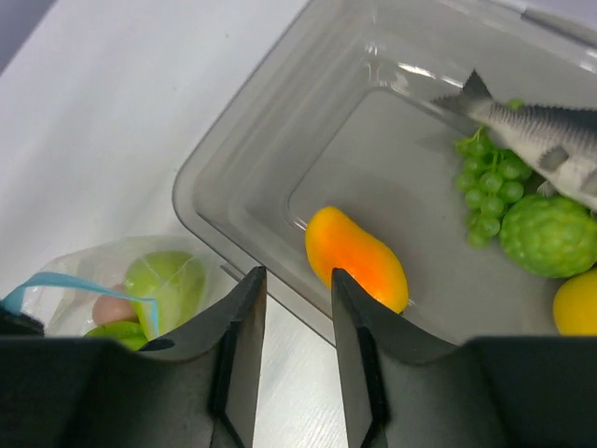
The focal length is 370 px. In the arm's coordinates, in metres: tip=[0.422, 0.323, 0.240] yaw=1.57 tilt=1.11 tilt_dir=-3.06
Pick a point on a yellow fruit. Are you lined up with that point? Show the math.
Yellow fruit: at (578, 303)
Spot straight below the gripper: (340, 298)
Gap right in the picture ≈ 0.190 m
Gap up in the picture ≈ -0.010 m
Picture right, in the arm's axes = (cos(yaw), sin(yaw)) = (cos(1.57), sin(1.57)) = (0.001, 1.000)
Picture up, in the arm's axes = (-sin(yaw), cos(yaw)) = (-1.000, 0.001)
Move = gap right * picture right + gap up * picture up = 0.190 * (0.001, 1.000) + (-0.010) * (-1.000, 0.001) = (0.010, 0.190) m
New position = tip + move = (0.422, 0.323) + (0.010, 0.190) = (0.432, 0.513) m
Length of the move = sqrt(0.010^2 + 0.190^2) = 0.190 m
Lined up (within 0.02 m)? 0.190 >= 0.02, so no
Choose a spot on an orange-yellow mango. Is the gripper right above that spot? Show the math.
Orange-yellow mango: at (359, 257)
Spot straight below the gripper: (340, 298)
Gap right in the picture ≈ 0.023 m
Gap up in the picture ≈ 0.031 m
Picture right, in the arm's axes = (cos(yaw), sin(yaw)) = (cos(1.57), sin(1.57)) = (0.001, 1.000)
Picture up, in the arm's axes = (-sin(yaw), cos(yaw)) = (-1.000, 0.001)
Move = gap right * picture right + gap up * picture up = 0.023 * (0.001, 1.000) + 0.031 * (-1.000, 0.001) = (-0.031, 0.023) m
New position = tip + move = (0.422, 0.323) + (-0.031, 0.023) = (0.391, 0.346) m
Length of the move = sqrt((-0.031)^2 + 0.023^2) = 0.039 m
Lined up (within 0.02 m)? 0.039 >= 0.02, so no
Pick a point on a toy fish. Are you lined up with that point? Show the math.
Toy fish: at (541, 131)
Spot straight below the gripper: (340, 298)
Gap right in the picture ≈ 0.170 m
Gap up in the picture ≈ 0.123 m
Picture right, in the arm's axes = (cos(yaw), sin(yaw)) = (cos(1.57), sin(1.57)) = (0.001, 1.000)
Picture up, in the arm's axes = (-sin(yaw), cos(yaw)) = (-1.000, 0.001)
Move = gap right * picture right + gap up * picture up = 0.170 * (0.001, 1.000) + 0.123 * (-1.000, 0.001) = (-0.123, 0.170) m
New position = tip + move = (0.422, 0.323) + (-0.123, 0.170) = (0.299, 0.493) m
Length of the move = sqrt((-0.123)^2 + 0.170^2) = 0.210 m
Lined up (within 0.02 m)? 0.210 >= 0.02, so no
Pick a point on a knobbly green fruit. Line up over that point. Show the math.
Knobbly green fruit: at (550, 233)
Spot straight below the gripper: (340, 298)
Gap right in the picture ≈ 0.170 m
Gap up in the picture ≈ 0.042 m
Picture right, in the arm's axes = (cos(yaw), sin(yaw)) = (cos(1.57), sin(1.57)) = (0.001, 1.000)
Picture up, in the arm's axes = (-sin(yaw), cos(yaw)) = (-1.000, 0.001)
Move = gap right * picture right + gap up * picture up = 0.170 * (0.001, 1.000) + 0.042 * (-1.000, 0.001) = (-0.042, 0.170) m
New position = tip + move = (0.422, 0.323) + (-0.042, 0.170) = (0.380, 0.493) m
Length of the move = sqrt((-0.042)^2 + 0.170^2) = 0.175 m
Lined up before moving (within 0.02 m)? 0.175 >= 0.02, so no
